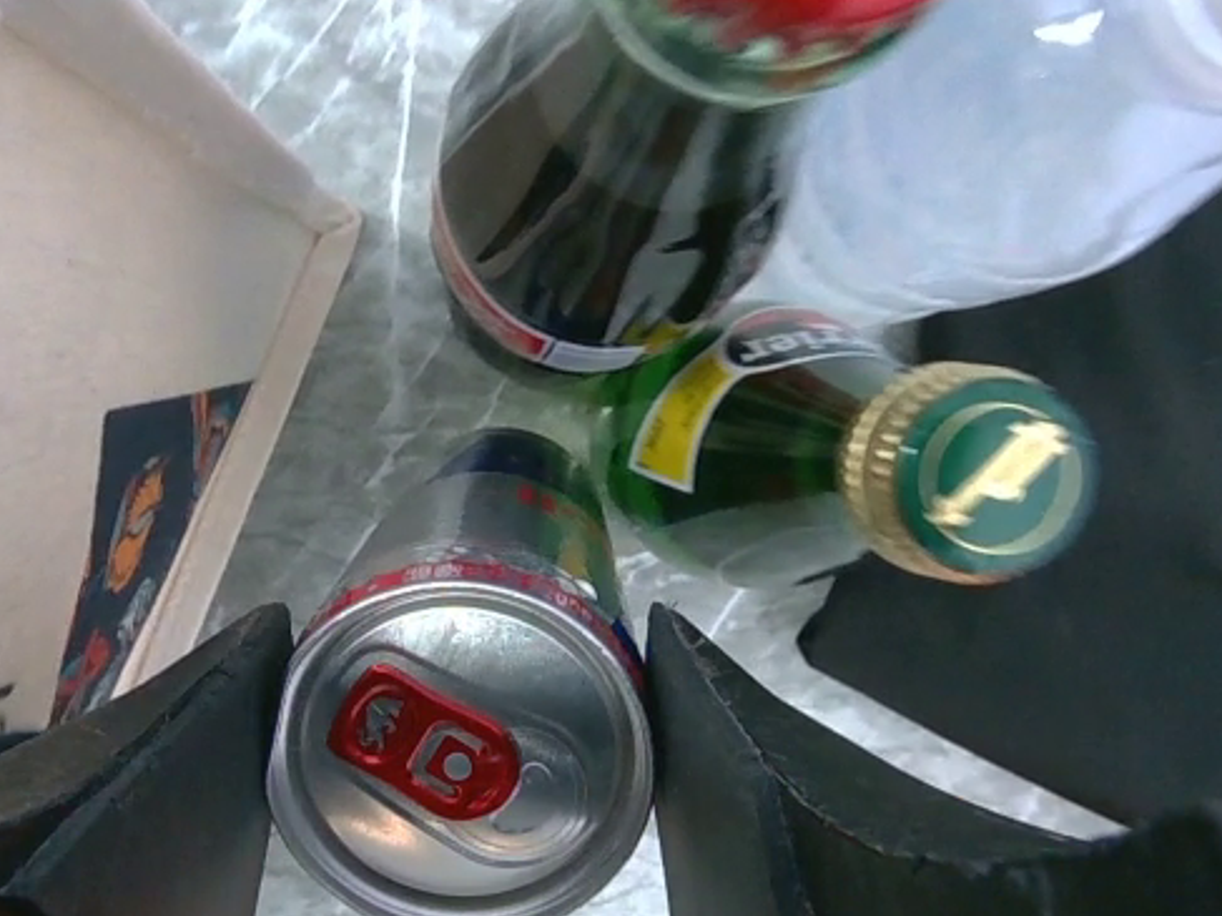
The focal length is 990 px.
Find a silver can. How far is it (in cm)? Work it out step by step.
Location: (462, 764)
Endpoints: (282, 710), (640, 667)
Size in the image = √((640 - 282)² + (710 - 667)²) = 361 px
True size ≈ 4.6 cm
Depth = focal length · true size / size in the image = 990 · 4.6 / 361 = 12.6 cm
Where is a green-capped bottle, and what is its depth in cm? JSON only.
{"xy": [774, 450], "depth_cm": 16.8}
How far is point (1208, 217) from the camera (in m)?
0.28
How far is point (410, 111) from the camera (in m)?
0.29
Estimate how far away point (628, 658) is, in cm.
12.7
